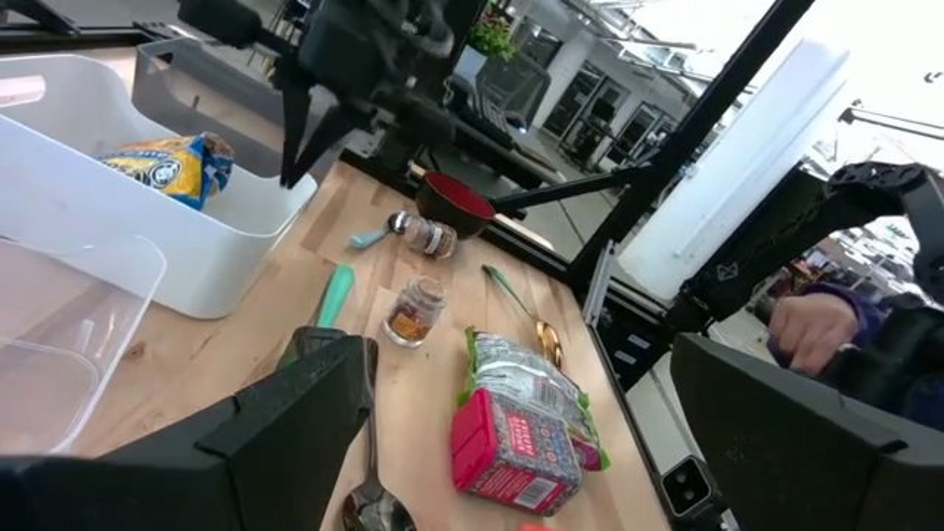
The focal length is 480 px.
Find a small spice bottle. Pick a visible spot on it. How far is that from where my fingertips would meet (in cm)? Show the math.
Where the fingertips would meet: pixel (520, 353), depth ≈ 11.0 cm
Small spice bottle: pixel (410, 317), depth ≈ 42.2 cm
Ahead = object depth - fingertip depth = 42.2 - 11.0 = 31.2 cm
Right of the fingertips ≈ -6.8 cm
Down from the fingertips ≈ 2.3 cm
Distance = √(ahead² + right² + down²) = √(31.2² + (-6.8)² + 2.3²) = 32.0 cm
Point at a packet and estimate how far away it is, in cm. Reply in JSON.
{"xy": [182, 164], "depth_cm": 34.4}
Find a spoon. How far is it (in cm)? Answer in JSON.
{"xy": [549, 339], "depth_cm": 57.7}
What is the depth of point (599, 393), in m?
0.575
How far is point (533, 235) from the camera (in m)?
0.925
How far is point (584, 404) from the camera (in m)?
0.475
